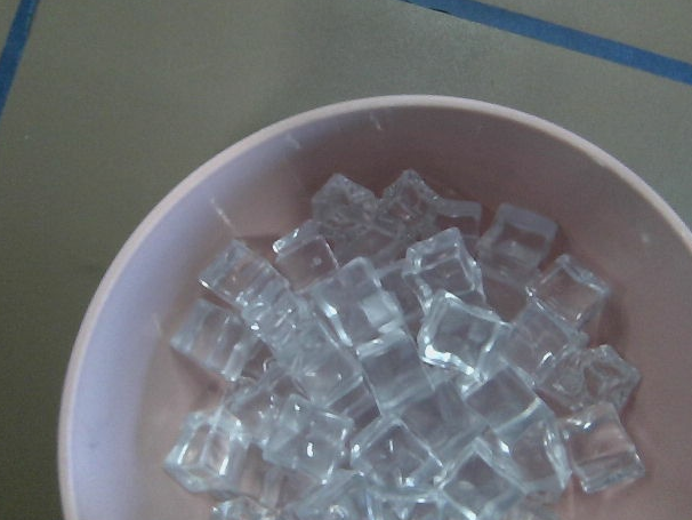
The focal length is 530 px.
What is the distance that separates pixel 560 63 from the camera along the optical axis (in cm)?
25.3

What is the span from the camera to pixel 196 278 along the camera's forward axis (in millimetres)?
195

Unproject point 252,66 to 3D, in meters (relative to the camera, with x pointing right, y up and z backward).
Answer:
(-0.045, 0.093, -0.255)

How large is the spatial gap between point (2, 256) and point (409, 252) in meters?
0.195

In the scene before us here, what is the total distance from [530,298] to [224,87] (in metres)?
0.171

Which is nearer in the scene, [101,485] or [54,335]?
[101,485]

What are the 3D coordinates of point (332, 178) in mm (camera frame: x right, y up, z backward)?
(-5, 30, -196)

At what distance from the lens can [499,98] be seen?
0.253 m

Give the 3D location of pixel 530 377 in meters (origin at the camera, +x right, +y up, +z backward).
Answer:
(0.067, -0.043, -0.192)

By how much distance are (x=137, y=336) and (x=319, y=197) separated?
80 millimetres

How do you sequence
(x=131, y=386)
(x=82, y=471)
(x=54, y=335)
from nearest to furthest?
(x=82, y=471) → (x=131, y=386) → (x=54, y=335)

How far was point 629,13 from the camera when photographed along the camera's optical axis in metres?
0.254

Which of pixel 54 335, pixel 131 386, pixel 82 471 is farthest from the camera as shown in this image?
pixel 54 335

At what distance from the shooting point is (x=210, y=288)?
198 mm

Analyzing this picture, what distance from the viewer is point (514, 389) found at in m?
0.190

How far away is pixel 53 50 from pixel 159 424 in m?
0.187

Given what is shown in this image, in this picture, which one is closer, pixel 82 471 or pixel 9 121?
pixel 82 471

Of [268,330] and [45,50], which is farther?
[45,50]

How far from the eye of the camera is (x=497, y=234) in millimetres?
199

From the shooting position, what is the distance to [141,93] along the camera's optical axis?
255 millimetres

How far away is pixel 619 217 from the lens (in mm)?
167

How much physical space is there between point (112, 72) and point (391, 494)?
226 millimetres
